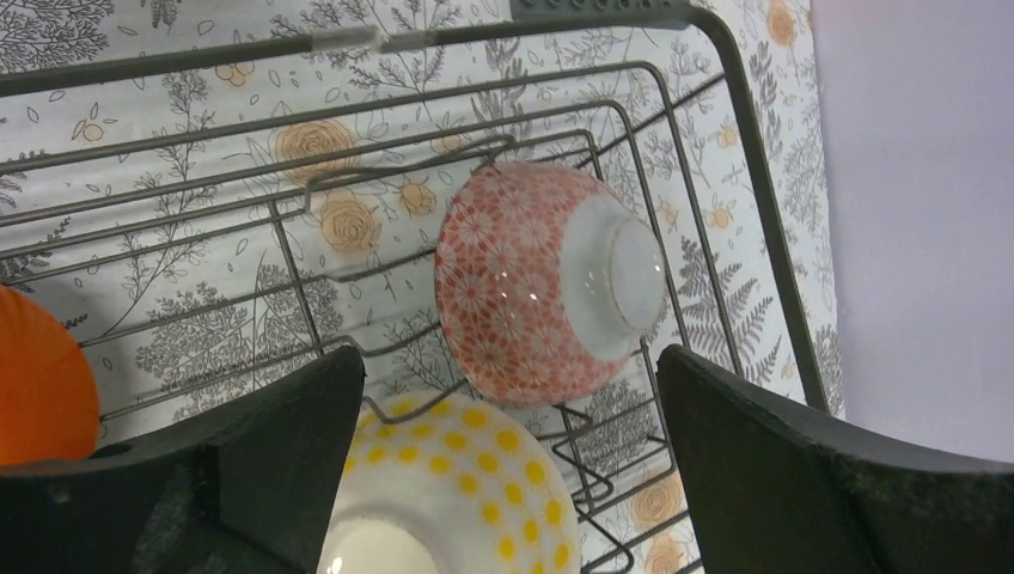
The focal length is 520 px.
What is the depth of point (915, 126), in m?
0.340
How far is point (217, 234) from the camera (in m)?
0.244
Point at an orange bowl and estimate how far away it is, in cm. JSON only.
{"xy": [47, 382], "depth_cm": 17.8}
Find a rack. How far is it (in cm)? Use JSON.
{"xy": [501, 140], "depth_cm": 29.8}
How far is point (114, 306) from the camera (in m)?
0.228
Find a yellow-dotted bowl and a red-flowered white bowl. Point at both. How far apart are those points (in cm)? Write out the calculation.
Yellow-dotted bowl: at (452, 502), depth ≈ 17.4 cm
Red-flowered white bowl: at (550, 278), depth ≈ 19.2 cm
Difference in the image plane ≈ 8.4 cm
Depth difference = 19.2 − 17.4 = 1.8 cm
Distance = √(difference in the image plane² + depth difference²) = √(8.4² + 1.8²) = 8.6 cm
